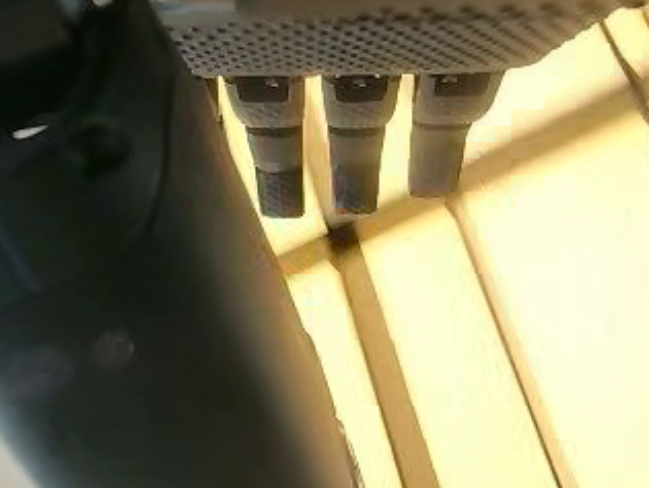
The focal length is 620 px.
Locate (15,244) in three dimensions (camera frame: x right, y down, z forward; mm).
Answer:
(-26, 0, 52)

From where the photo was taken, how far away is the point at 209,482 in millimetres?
64

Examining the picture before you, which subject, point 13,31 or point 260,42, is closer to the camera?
point 13,31

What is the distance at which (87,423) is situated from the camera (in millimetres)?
59

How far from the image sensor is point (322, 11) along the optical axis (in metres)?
0.07

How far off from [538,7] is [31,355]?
63 millimetres

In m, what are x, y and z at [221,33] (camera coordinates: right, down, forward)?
(-0.013, -0.026, 0.083)

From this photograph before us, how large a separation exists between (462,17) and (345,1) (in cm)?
1.7

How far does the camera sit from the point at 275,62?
0.10m

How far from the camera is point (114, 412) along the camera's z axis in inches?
2.31

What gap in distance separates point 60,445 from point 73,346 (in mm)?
13

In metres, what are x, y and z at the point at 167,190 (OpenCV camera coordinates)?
(-0.014, -0.005, 0.055)

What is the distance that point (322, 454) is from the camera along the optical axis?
0.07m

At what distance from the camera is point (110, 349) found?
56 millimetres

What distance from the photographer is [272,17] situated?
0.07 metres

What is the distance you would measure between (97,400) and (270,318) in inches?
0.76

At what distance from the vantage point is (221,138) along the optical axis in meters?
0.06

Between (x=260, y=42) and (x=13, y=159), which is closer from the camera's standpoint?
(x=13, y=159)

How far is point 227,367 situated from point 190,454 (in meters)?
0.01
